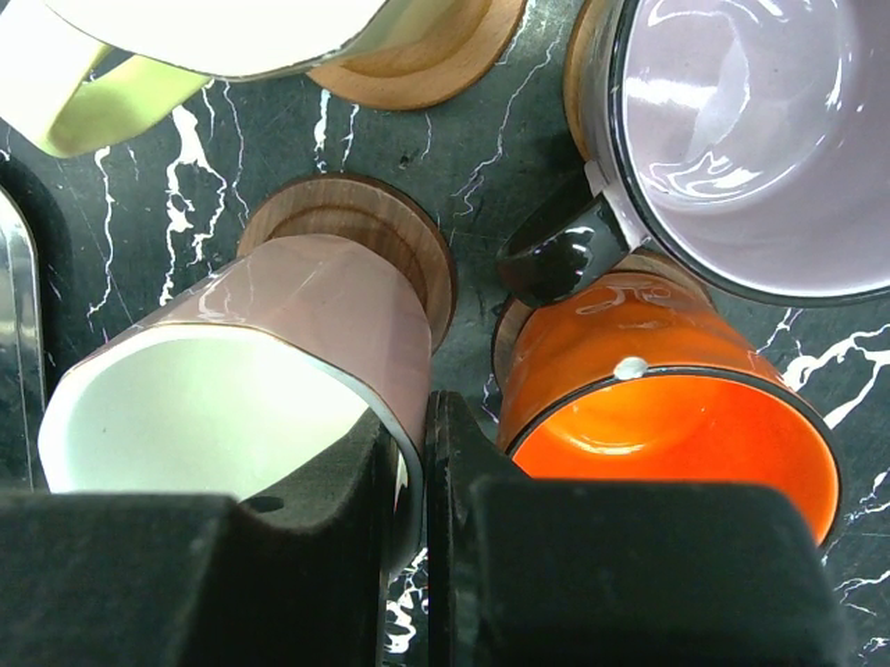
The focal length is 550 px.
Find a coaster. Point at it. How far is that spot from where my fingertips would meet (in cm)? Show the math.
Where the fingertips would meet: pixel (416, 400), depth ≈ 14.9 cm
Coaster: pixel (359, 209), depth ≈ 20.3 cm
Ahead = object depth - fingertip depth = 20.3 - 14.9 = 5.4 cm
Right of the fingertips ≈ -2.4 cm
Down from the fingertips ≈ -6.5 cm
Distance = sqrt(ahead^2 + right^2 + down^2) = sqrt(5.4^2 + (-2.4)^2 + (-6.5)^2) = 8.8 cm
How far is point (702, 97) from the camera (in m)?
0.173
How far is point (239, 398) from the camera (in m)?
0.168
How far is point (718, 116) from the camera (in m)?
0.174
